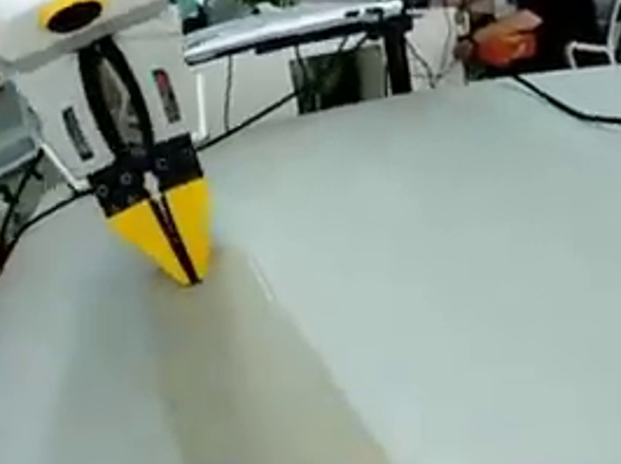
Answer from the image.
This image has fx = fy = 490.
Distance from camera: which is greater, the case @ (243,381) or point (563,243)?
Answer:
point (563,243)
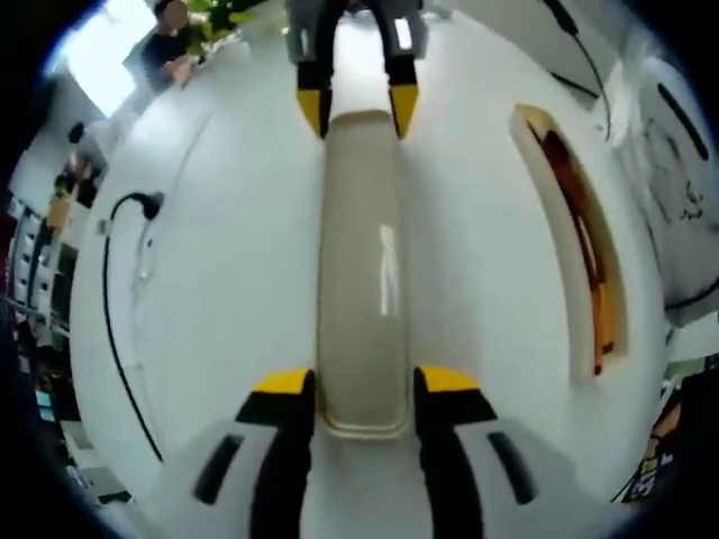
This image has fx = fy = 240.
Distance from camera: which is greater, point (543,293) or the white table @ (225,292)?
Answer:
white table @ (225,292)
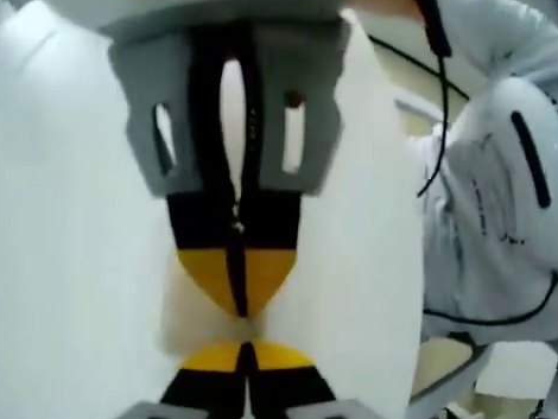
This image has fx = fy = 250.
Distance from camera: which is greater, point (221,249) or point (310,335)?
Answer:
point (310,335)
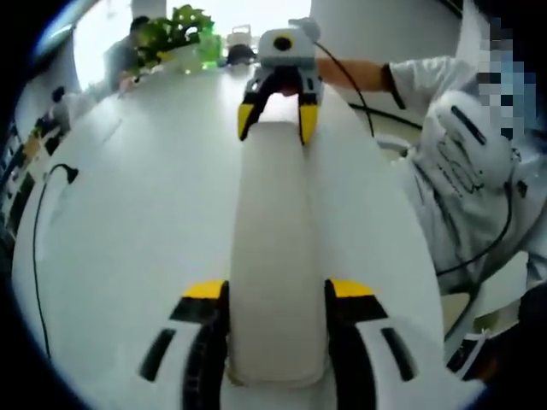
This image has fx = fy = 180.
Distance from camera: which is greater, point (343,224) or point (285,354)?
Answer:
point (343,224)
